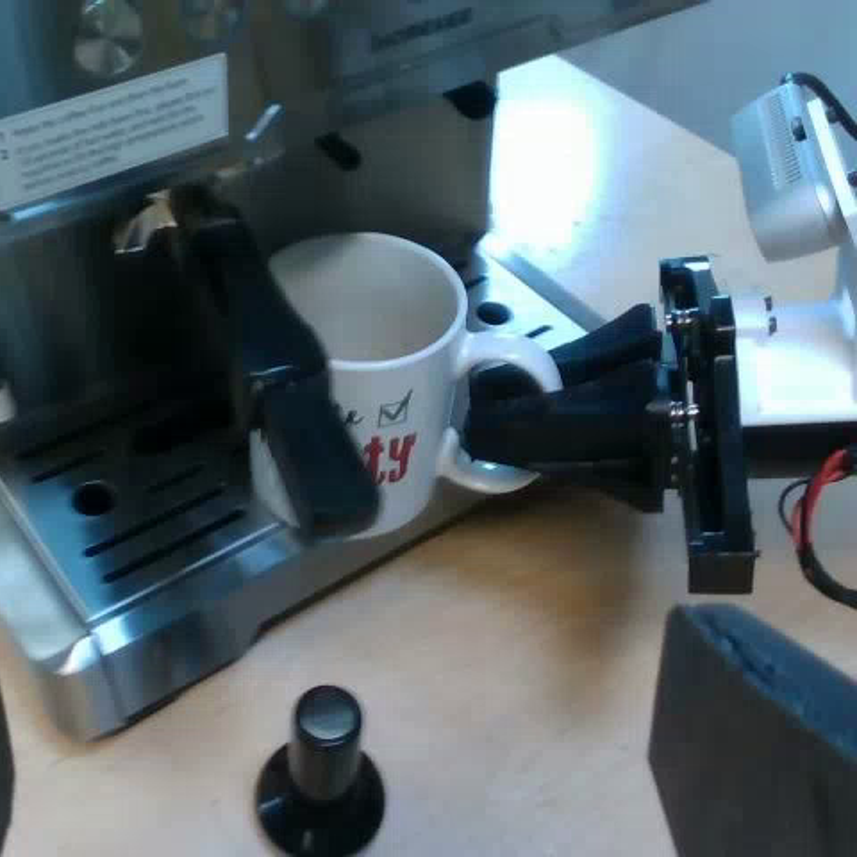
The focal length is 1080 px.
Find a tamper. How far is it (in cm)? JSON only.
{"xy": [322, 786], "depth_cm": 38.5}
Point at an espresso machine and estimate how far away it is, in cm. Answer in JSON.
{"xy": [54, 197], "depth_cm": 28.2}
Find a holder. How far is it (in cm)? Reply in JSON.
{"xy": [277, 402], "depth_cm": 29.0}
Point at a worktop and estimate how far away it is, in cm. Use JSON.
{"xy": [536, 661], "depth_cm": 46.5}
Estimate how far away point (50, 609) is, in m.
0.41
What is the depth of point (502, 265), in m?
0.57
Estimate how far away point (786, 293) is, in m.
0.65
